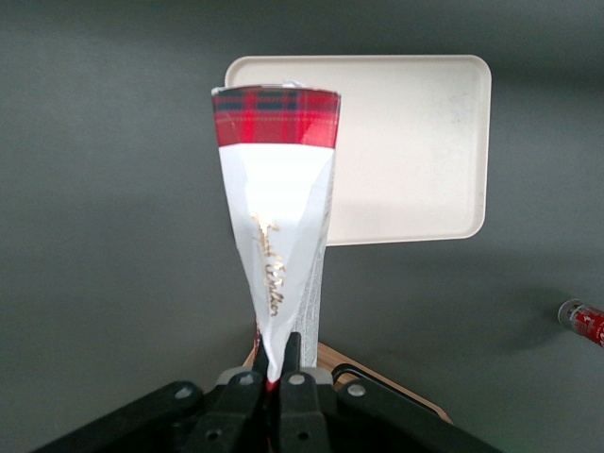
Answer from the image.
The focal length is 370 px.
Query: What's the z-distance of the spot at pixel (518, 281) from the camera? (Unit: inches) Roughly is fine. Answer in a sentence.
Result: Looking through the camera, the spot at pixel (518, 281) is about 23 inches away.
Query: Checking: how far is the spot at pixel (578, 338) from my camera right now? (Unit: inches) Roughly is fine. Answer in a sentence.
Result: The spot at pixel (578, 338) has a depth from the camera of 24 inches.
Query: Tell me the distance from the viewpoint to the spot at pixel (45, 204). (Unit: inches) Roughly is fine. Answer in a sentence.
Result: The distance from the camera to the spot at pixel (45, 204) is 20 inches.
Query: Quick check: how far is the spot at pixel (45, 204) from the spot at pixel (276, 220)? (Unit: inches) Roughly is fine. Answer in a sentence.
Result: A straight line from the spot at pixel (45, 204) to the spot at pixel (276, 220) would be 20 inches long.
